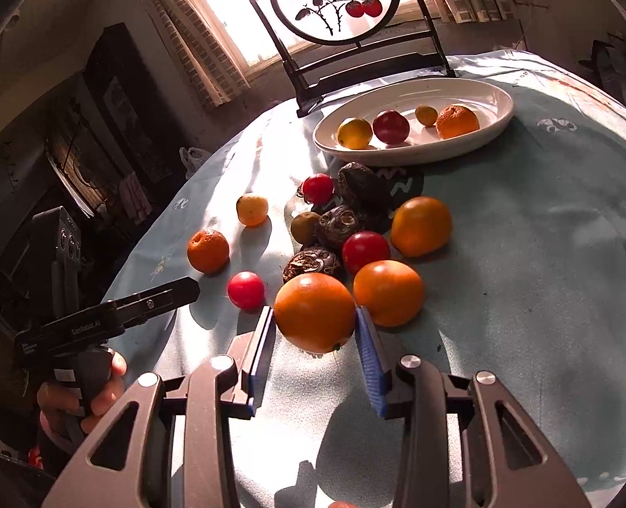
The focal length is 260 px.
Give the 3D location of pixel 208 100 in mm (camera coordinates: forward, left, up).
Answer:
(1030, 519, 750)

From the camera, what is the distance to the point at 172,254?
1.126ft

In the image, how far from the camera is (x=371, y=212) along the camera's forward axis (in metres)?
0.192

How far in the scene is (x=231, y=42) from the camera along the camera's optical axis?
0.957 metres

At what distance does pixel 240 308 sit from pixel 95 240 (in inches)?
137.14

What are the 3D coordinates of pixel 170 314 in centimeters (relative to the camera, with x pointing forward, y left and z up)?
(24.0, 15.2, -6.5)

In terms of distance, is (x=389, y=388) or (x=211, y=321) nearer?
(x=389, y=388)

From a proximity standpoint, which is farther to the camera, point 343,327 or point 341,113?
point 341,113

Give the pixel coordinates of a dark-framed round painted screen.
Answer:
(333, 7)

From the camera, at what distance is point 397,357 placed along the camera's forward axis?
0.269 ft

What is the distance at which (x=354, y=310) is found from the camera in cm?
11.5

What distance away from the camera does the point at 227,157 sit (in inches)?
19.76

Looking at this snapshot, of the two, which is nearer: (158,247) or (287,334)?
(287,334)

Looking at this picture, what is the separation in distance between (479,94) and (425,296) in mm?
309

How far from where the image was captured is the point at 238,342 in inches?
3.73

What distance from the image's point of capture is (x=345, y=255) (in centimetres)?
16.1

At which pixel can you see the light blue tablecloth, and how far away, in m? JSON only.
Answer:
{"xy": [530, 268], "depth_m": 0.110}

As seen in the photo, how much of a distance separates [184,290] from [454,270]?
177mm

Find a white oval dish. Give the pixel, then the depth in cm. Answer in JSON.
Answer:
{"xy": [412, 152], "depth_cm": 18.8}

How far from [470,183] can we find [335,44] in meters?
0.498
